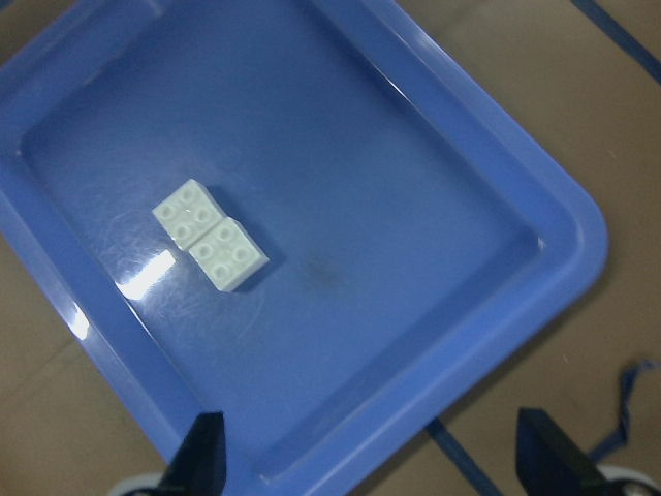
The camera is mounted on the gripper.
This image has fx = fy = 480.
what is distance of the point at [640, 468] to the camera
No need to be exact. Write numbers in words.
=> two hundred fifty-eight millimetres
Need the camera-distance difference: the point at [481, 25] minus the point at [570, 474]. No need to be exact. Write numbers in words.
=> one hundred eighty-seven millimetres
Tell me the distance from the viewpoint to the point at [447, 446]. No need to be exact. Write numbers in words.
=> two hundred seventy-one millimetres
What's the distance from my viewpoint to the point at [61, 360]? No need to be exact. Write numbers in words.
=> three hundred four millimetres
